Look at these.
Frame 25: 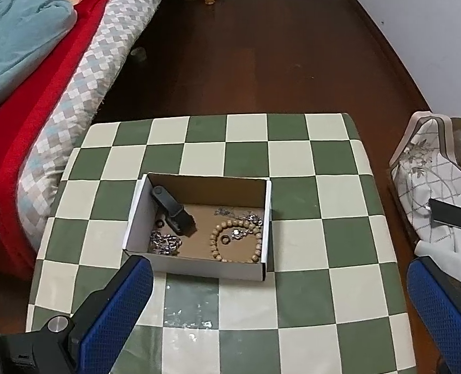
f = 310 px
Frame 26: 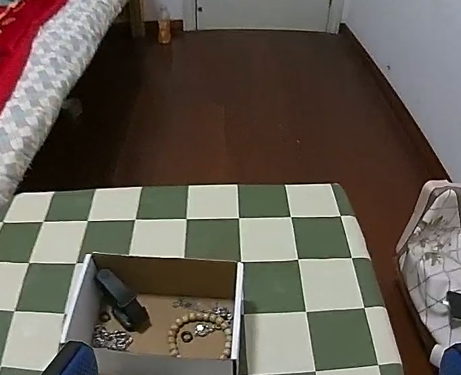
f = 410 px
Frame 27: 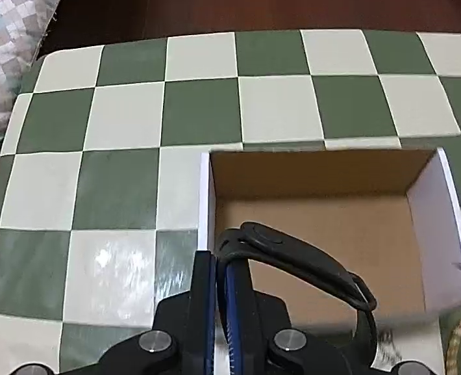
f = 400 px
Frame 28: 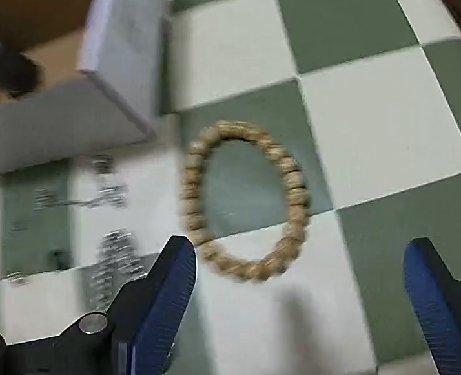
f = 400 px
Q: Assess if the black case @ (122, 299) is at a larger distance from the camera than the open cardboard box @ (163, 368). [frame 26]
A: Yes
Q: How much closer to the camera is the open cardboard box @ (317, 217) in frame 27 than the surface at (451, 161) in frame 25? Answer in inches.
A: 17.8
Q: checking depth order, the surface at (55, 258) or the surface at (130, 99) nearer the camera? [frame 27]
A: surface at (55, 258)
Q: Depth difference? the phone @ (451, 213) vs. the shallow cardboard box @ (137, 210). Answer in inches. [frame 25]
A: 10.5
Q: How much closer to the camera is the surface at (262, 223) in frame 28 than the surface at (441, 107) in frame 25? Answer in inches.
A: 30.6
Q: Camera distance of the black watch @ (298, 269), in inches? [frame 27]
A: 5.0
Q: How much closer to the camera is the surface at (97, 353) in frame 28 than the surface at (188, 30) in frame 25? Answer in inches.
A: 64.8
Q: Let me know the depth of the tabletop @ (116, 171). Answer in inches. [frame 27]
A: 13.7
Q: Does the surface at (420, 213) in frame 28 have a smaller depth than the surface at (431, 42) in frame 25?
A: Yes
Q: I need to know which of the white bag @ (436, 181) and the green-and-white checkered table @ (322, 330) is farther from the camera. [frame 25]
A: white bag
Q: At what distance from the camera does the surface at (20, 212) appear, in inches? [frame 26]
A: 23.9
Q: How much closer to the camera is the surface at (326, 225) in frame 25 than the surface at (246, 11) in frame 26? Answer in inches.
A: 73.4
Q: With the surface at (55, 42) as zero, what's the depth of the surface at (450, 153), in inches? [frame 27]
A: -28.0
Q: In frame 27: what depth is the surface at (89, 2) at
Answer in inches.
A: 45.0
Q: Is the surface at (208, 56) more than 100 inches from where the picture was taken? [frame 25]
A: No
